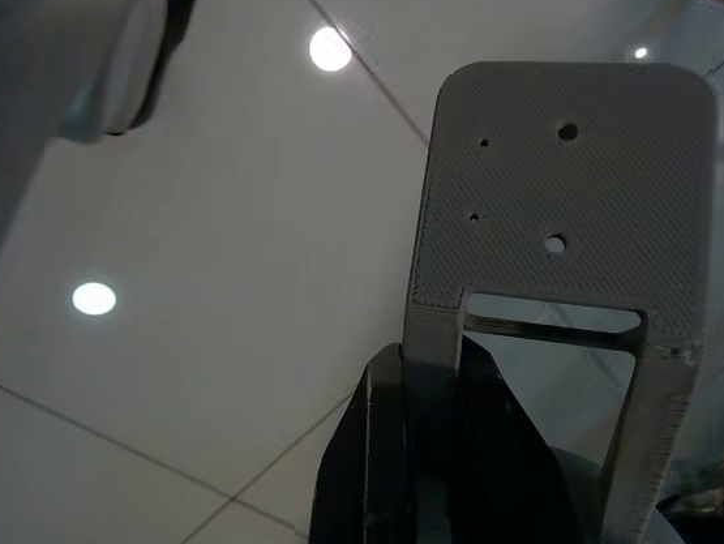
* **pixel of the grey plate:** x=562, y=192
